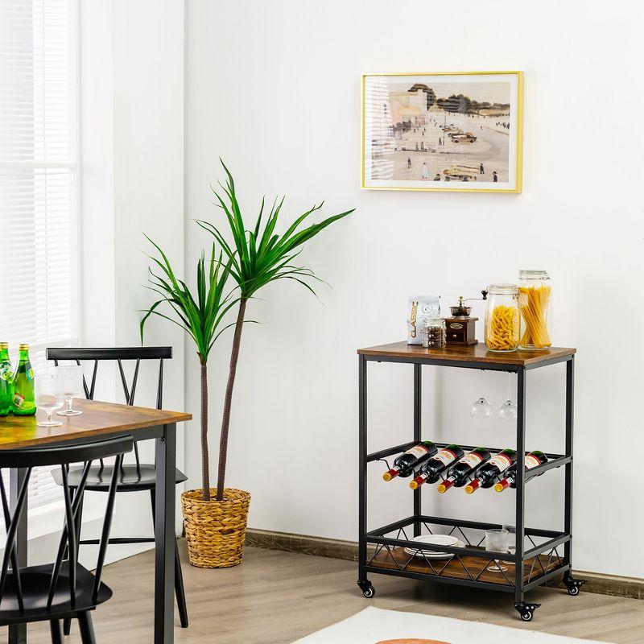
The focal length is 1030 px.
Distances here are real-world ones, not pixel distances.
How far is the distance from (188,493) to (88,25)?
6.65 ft

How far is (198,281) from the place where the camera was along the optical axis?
170 inches

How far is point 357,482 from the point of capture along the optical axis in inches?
176

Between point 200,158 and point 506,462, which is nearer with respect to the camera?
point 506,462

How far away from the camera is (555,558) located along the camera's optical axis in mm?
3979

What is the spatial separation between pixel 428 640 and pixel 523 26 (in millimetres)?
2337

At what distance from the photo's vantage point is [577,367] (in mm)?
4008

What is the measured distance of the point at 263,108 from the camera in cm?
454

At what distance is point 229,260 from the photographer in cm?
423

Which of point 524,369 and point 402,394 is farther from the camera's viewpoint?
point 402,394

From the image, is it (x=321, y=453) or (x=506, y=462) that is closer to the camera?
(x=506, y=462)

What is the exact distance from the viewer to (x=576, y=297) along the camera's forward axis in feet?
13.1

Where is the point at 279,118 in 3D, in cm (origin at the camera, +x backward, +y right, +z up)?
(-451, -19, 89)

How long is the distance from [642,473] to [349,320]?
1344mm

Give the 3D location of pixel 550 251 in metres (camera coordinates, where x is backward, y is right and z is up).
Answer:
(-4.04, 0.90, 0.28)

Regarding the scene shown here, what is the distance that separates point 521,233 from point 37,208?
76.1 inches

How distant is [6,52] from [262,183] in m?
1.21

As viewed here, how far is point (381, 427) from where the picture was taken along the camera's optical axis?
14.4 ft

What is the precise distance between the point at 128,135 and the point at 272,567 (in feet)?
6.32

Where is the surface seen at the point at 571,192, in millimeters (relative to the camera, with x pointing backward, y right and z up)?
(-3984, 969, 501)

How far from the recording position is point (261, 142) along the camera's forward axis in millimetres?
4559
